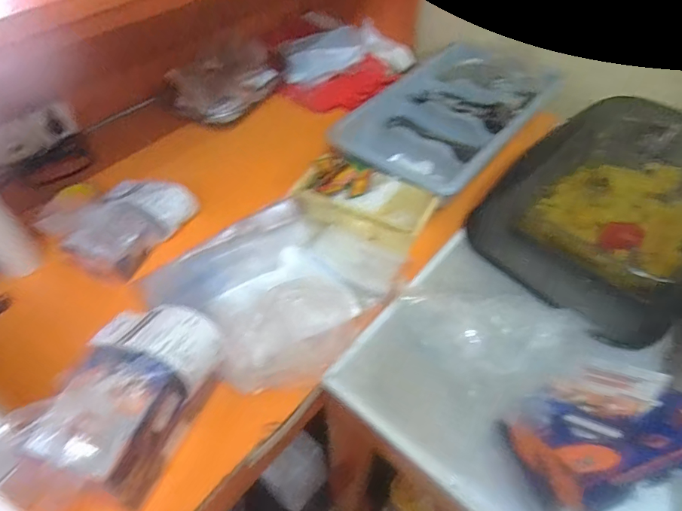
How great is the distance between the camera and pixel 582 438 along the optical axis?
42.9 cm

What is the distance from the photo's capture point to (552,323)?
536mm

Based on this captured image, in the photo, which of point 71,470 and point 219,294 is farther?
point 219,294

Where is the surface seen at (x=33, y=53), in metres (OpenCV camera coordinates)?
(-0.356, -0.234, 0.493)

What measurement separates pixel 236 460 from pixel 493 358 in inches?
13.63

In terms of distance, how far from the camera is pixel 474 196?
811mm

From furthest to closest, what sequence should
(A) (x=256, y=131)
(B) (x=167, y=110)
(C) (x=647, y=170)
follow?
(A) (x=256, y=131), (B) (x=167, y=110), (C) (x=647, y=170)

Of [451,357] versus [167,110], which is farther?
[167,110]

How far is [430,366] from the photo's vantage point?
0.57 meters

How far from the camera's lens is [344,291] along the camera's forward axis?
2.151 ft

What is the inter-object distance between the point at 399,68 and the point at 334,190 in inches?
20.43

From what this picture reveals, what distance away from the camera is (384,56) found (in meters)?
1.05

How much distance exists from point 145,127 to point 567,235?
33.25 inches

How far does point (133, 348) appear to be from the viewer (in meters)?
0.51

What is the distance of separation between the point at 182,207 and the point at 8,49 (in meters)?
0.33

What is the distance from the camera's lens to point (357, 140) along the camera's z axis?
887 mm

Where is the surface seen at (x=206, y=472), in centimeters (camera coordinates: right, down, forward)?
(-16.4, 26.5, 52.4)

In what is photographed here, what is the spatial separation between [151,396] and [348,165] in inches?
18.04

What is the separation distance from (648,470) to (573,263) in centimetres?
31.3

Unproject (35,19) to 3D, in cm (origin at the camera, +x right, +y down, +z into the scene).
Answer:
(-32.3, -24.9, 44.9)

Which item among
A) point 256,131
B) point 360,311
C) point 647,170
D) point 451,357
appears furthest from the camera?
point 256,131

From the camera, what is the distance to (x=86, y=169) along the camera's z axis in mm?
894

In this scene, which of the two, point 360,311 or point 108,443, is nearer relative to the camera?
point 108,443
